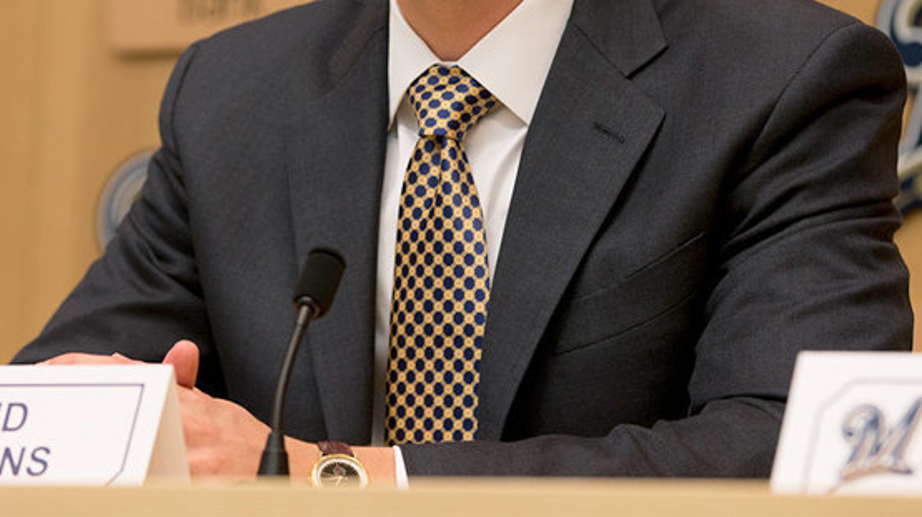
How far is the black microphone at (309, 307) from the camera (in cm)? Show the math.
Edges: (329, 248), (265, 477)
True size parallel to the image plane: about 11.7 cm
Size in the image = sqrt((329 - 265)^2 + (477 - 248)^2) = 238 px
Focal length: about 6020 px
Distance = focal length * true size / size in the image = 6020 * 11.7 / 238 = 295.9 cm
